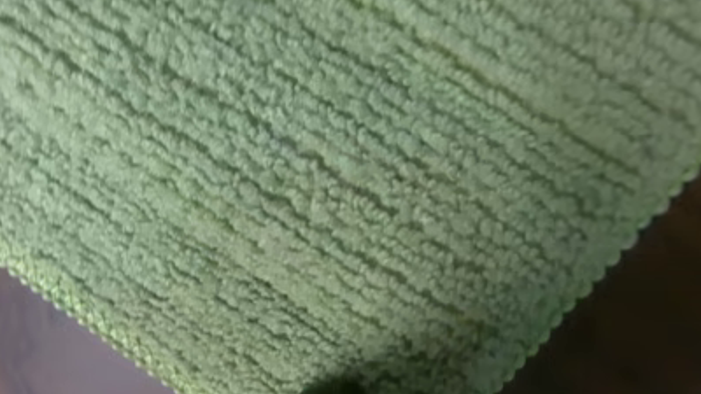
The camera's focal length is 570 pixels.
The camera sees the point at (181, 209) at a depth of 3.4 inches.
Comparing the point at (647, 151) and the point at (83, 218), the more distant object is the point at (83, 218).
In camera coordinates, the point at (619, 300) has a depth of 3.1 inches.
distance from the point at (635, 56) to the point at (481, 197) is roughly 0.9 inches
